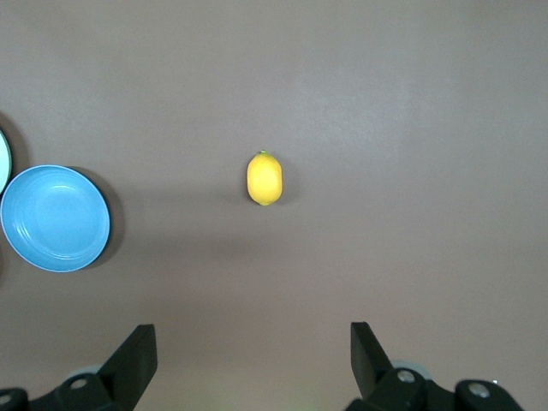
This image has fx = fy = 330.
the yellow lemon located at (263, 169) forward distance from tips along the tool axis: 39.0 centimeters
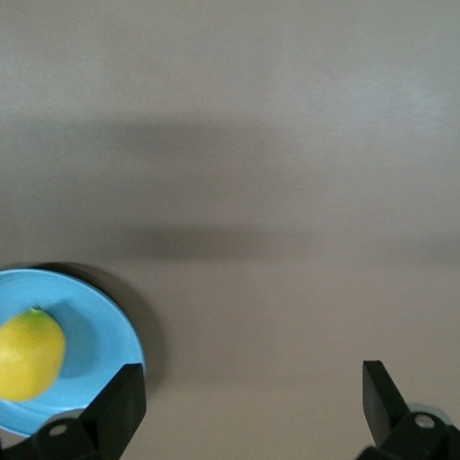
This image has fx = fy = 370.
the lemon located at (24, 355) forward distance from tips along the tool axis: 16.0 centimeters
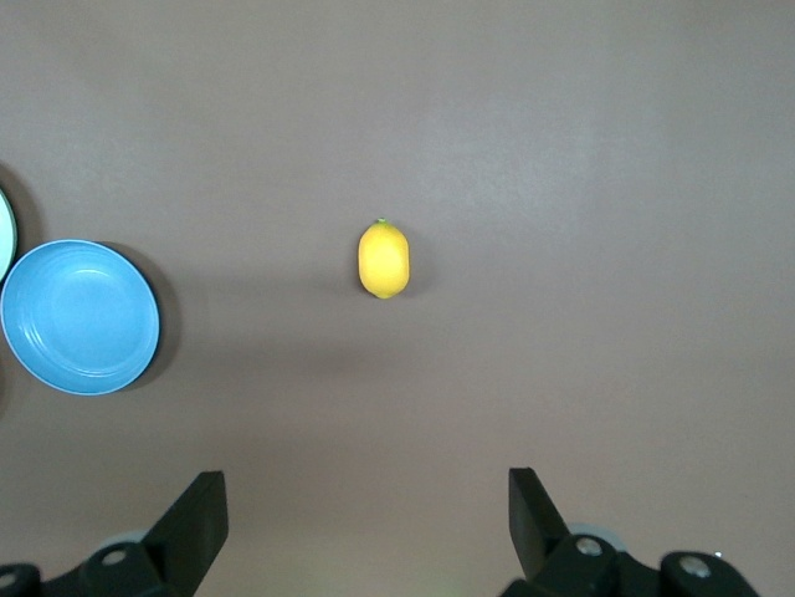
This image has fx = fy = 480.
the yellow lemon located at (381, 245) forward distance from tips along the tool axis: 39.0 centimeters
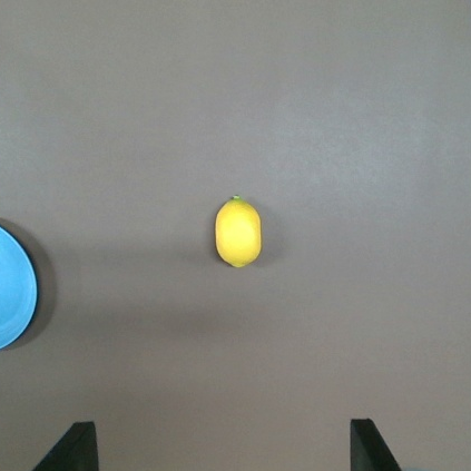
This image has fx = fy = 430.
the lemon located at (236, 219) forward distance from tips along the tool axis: 39.0 centimeters
